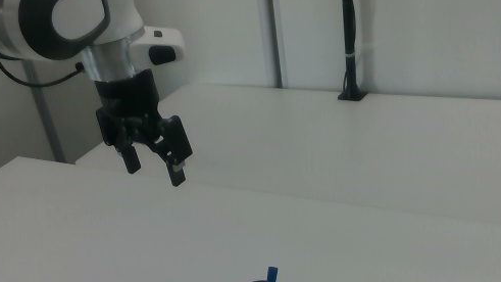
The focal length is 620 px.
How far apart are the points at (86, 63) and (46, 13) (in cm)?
12.8
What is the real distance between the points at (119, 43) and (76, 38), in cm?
8.1
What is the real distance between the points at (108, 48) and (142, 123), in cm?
11.6
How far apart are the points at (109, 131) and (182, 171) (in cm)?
12.7
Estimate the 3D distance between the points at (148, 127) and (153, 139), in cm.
2.2
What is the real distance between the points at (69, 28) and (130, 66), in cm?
11.1
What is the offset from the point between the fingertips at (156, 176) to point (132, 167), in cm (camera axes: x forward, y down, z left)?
1.6, -1.5, 3.9
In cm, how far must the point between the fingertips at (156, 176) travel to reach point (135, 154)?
5.0
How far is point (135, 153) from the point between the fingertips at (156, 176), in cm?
5.1
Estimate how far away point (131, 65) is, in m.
0.77
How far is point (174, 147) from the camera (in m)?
0.82
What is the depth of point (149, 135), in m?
0.84
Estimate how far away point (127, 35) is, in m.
0.75
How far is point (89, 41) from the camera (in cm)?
70.4
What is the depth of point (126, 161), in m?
0.91
